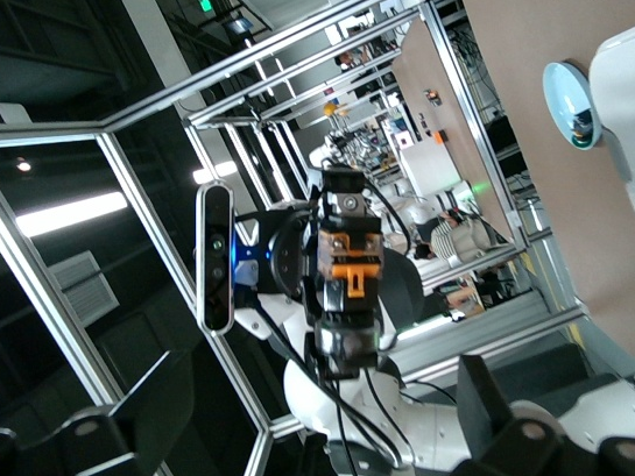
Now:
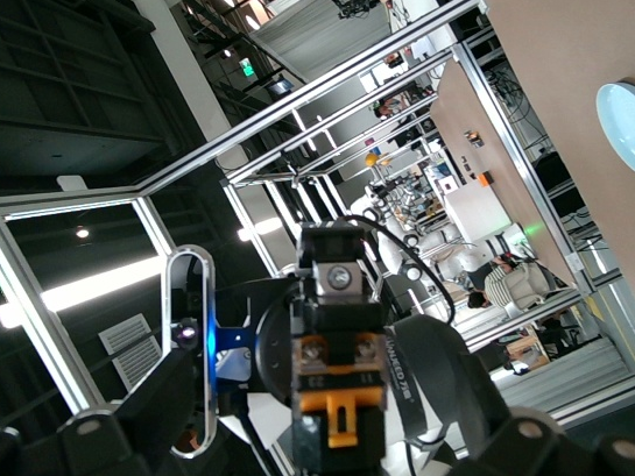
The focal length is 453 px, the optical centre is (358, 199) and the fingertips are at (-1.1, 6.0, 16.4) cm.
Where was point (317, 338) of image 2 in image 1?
[342, 235]
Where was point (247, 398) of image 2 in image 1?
[257, 296]
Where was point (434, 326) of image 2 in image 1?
[395, 254]
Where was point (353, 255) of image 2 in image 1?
[356, 189]
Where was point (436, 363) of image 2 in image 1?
[395, 283]
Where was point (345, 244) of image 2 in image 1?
[351, 182]
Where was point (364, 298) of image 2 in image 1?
[369, 214]
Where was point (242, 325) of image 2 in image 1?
[256, 243]
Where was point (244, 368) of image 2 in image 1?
[251, 276]
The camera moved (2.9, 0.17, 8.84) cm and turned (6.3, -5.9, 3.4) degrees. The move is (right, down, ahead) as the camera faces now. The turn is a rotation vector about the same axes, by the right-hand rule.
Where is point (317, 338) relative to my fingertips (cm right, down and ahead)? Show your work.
Match in image 1: (342, 235)
Lens distortion: small
Corrected for the turn = (342, 235) rotated by (-6.3, 5.9, -3.4) degrees = (393, 285)
Parallax in x = 393 - 317 = 76 px
Pixels from centre = 393 - 358 = 35 px
Depth = (focal length * move right - pixels from centre * move ahead) / parallax = (453 * 2.9 - 35 * 8.84) / 76 = (1313.7 - 309.4) / 76 = 1004.3 / 76 = 13.2 cm
Right of the camera = (x - centre x) * depth / focal length = (317 - 358) * 13.2 / 453 = -1.2 cm
Down from the camera = (y - centre y) * depth / focal length = (338 - 199) * 13.2 / 453 = 4.1 cm
From the fingertips = (right, down, depth) - fingertips = (-1.2, 4.1, 13.2) - (-1.1, 6.0, 16.4) = (-0.1, -1.9, -3.2) cm
Would the fingertips close on that exact spot? no
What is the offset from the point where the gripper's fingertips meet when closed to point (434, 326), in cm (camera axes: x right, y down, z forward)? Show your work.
Match in image 1: (395, 254)
Lens distortion: small
Corrected for the turn = (395, 254) rotated by (-6.3, 5.9, -3.4) degrees = (449, 303)
Parallax in y = 303 - 326 = -23 px
Pixels from centre = 303 - 199 = 104 px
Depth = (focal length * move down - pixels from centre * move ahead) / parallax = (453 * 0.17 - 104 * 8.84) / (-23) = (77.01 - 919.36) / (-23) = -842.35 / (-23) = 36.6 cm
Right of the camera = (x - centre x) * depth / focal length = (434 - 358) * 36.6 / 453 = 6.1 cm
Down from the camera = (y - centre y) * depth / focal length = (326 - 199) * 36.6 / 453 = 10.3 cm
From the fingertips = (right, down, depth) - fingertips = (6.1, 10.3, 36.6) - (-1.1, 6.0, 16.4) = (7.2, 4.3, 20.2) cm
Would the fingertips close on that exact spot? no
